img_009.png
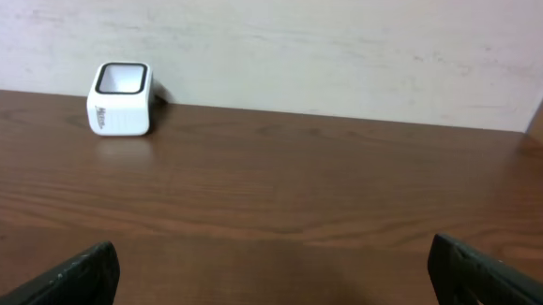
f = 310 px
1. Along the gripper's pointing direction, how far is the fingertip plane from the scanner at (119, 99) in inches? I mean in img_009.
about 14.7 in
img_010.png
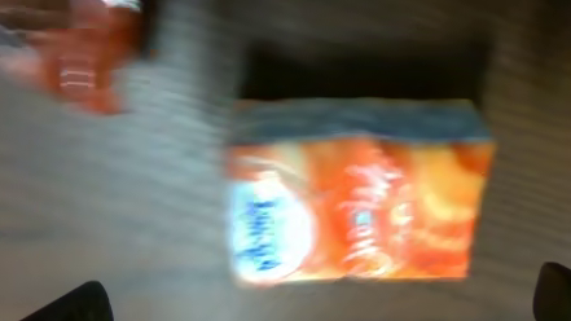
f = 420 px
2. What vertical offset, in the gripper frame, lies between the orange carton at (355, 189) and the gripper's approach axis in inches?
up by 0.8 in
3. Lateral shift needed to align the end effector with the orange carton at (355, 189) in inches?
right by 0.4 in
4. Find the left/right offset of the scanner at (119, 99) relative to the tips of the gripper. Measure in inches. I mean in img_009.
left by 9.0 in
